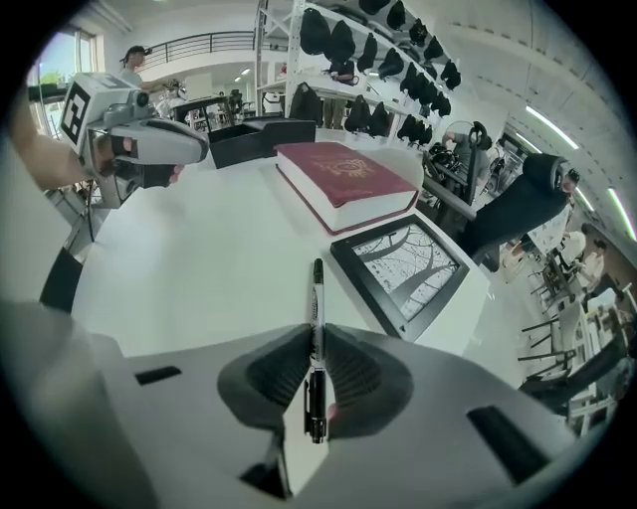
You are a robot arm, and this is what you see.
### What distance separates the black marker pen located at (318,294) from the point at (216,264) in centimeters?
10.5 cm

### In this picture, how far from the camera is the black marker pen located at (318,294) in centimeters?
11.8 cm

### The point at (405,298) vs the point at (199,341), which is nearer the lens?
the point at (199,341)

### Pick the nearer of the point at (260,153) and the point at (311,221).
the point at (311,221)

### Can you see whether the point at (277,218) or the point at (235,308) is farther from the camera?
the point at (277,218)

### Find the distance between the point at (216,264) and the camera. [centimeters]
13.4 cm

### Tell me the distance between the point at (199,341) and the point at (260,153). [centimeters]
37.3 cm

